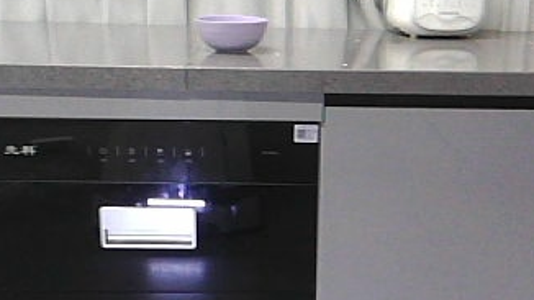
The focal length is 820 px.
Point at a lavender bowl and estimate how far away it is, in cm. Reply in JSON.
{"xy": [223, 31], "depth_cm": 144.8}
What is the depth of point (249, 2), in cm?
192.1
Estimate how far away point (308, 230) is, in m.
1.440
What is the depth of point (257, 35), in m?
1.471
